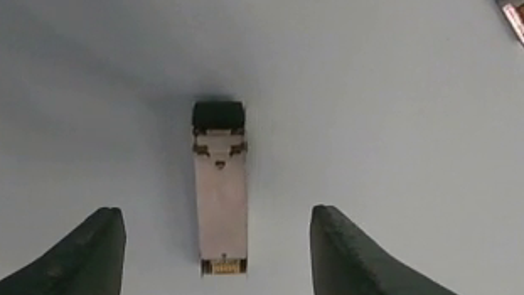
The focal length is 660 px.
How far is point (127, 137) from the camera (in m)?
0.174
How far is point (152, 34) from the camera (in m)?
0.158
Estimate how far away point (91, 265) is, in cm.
11.7
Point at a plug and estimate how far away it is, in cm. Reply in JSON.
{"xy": [221, 189], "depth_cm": 17.3}
